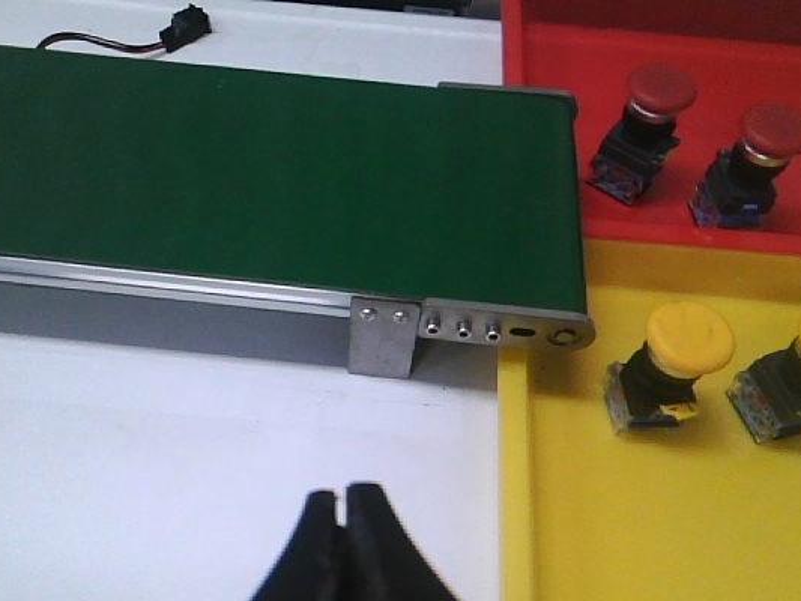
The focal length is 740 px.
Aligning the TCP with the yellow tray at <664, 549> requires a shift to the right.
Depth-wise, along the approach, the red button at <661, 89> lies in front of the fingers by 13.3 inches.
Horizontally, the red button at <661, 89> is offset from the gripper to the right.
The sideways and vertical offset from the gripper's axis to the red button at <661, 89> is 6.8 inches to the right and 2.3 inches up.
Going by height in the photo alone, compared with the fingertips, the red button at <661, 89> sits higher.
